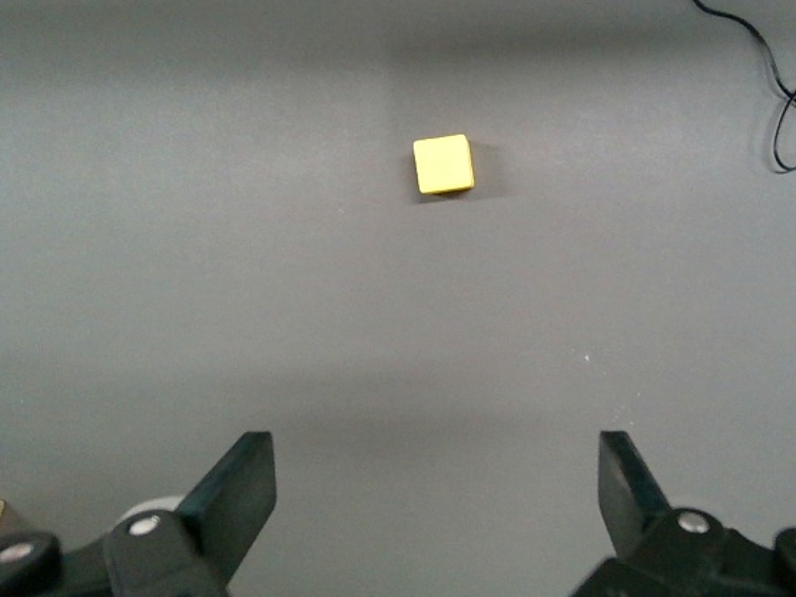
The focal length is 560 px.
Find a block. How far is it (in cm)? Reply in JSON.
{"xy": [443, 165], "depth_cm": 52.5}
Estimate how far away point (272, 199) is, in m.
0.592
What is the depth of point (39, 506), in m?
0.645
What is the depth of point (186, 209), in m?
0.601
